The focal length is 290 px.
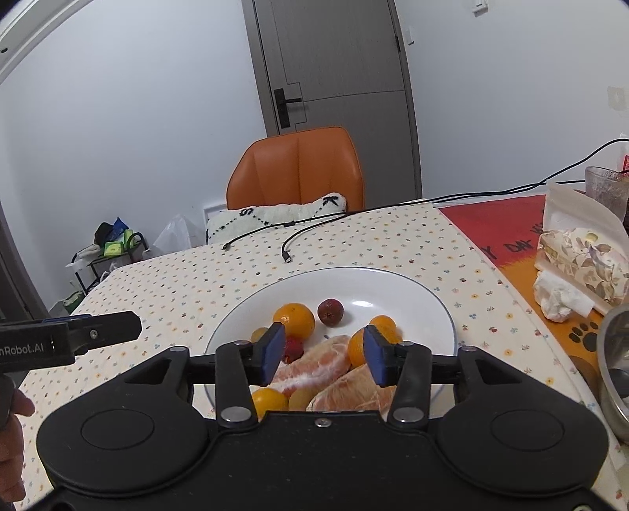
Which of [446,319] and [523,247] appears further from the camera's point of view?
[523,247]

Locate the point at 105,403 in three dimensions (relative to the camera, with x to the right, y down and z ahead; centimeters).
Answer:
(-5.1, 3.4, 4.8)

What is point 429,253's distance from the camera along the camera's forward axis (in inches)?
15.45

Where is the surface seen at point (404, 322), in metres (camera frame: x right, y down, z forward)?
(0.074, 0.058, 0.259)

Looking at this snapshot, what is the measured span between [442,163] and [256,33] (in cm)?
129.3

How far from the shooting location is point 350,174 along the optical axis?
2.673ft

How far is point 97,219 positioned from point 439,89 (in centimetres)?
233.9

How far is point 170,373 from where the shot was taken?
0.229 ft

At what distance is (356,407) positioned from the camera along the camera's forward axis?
0.176m

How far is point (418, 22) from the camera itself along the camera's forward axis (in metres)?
1.093

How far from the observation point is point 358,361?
8.42 inches

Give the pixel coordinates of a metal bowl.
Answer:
[613, 362]

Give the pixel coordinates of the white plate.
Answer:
[413,287]

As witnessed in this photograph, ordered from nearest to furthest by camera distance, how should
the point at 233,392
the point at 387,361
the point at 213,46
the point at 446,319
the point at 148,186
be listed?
the point at 233,392, the point at 387,361, the point at 446,319, the point at 213,46, the point at 148,186

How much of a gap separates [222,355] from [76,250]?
101.11 inches

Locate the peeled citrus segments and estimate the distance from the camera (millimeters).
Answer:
(315,366), 219 millimeters

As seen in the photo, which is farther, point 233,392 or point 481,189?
point 481,189

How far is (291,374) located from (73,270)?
7.246ft

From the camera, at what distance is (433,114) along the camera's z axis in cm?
134.5

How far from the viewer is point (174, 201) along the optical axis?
170.5 centimetres
